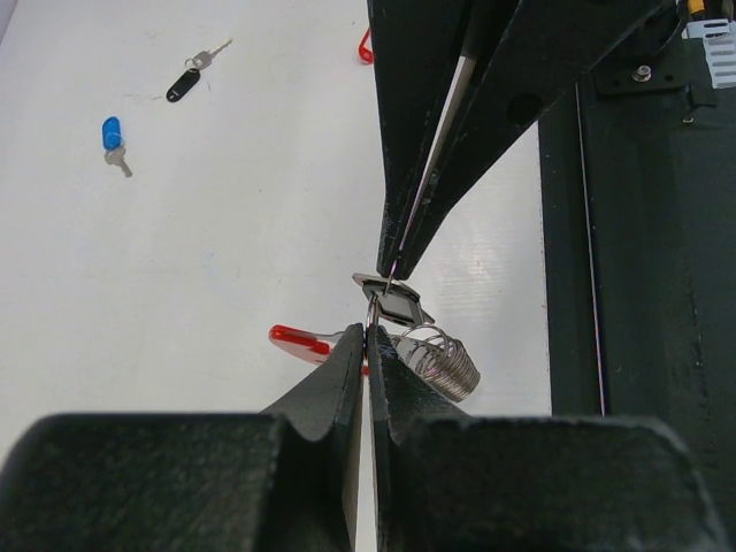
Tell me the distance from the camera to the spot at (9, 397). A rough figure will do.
approximately 43 centimetres
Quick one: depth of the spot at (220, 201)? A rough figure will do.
approximately 45 centimetres
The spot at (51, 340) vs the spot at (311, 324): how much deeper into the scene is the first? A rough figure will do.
approximately 6 centimetres
